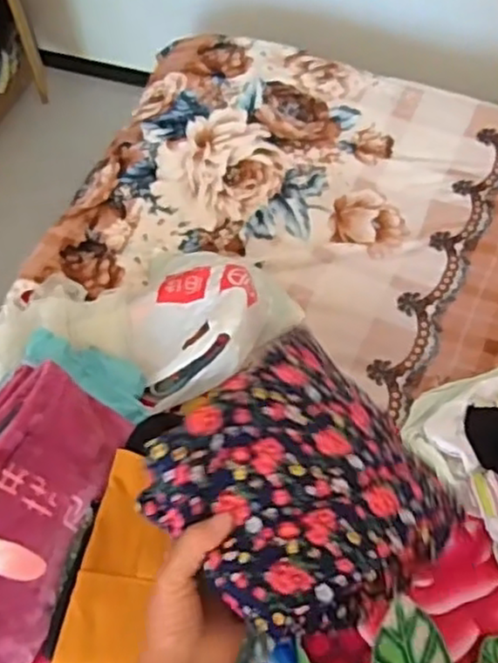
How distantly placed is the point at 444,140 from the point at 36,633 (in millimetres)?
1118

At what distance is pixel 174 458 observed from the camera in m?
0.47

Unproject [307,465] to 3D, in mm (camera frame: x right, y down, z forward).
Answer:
(41, 94, 487)

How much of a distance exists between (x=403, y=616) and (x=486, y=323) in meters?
0.52

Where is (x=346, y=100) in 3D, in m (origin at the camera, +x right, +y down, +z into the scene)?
(0.196, -0.465, 1.416)

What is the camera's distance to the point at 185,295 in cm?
101.1

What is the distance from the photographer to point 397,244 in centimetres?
125.1

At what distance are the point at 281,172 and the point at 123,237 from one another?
1.058ft

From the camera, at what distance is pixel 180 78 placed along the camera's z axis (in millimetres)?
1463

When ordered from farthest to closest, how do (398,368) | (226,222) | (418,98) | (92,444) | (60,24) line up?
(60,24) → (418,98) → (226,222) → (398,368) → (92,444)

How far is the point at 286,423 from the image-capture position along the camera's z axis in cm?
50.5

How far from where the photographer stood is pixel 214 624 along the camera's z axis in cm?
45.9

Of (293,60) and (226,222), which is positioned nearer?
(226,222)

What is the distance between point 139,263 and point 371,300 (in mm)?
402

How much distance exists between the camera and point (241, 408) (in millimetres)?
499

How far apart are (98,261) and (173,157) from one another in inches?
10.52

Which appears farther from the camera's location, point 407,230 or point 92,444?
point 407,230

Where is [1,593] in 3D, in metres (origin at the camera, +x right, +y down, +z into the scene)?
(-0.272, 0.288, 0.758)

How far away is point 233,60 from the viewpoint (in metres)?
1.48

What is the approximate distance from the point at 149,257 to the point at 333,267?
1.051ft

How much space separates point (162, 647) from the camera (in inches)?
17.27

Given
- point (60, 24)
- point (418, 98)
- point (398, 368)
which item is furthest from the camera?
point (60, 24)

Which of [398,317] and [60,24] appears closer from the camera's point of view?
[398,317]
